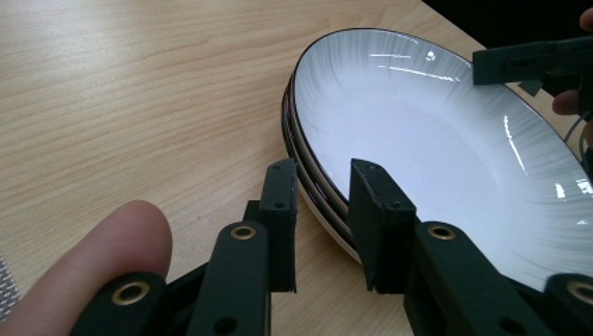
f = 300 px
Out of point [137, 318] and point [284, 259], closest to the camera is point [137, 318].
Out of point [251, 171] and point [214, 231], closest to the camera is point [214, 231].
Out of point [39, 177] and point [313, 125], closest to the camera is point [39, 177].
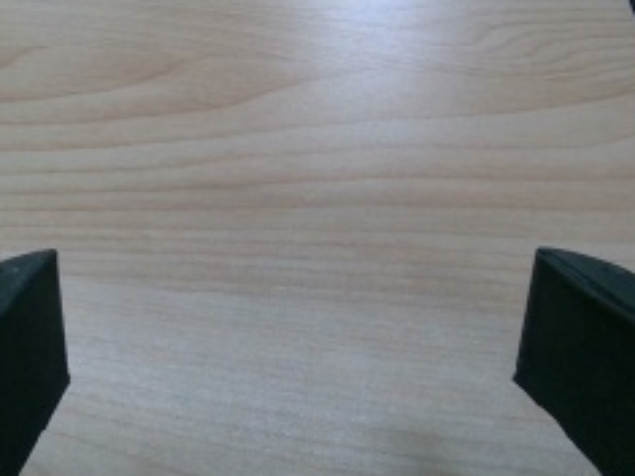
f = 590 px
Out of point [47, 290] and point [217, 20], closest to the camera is point [47, 290].
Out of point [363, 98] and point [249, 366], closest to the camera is point [249, 366].
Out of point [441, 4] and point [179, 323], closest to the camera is point [179, 323].
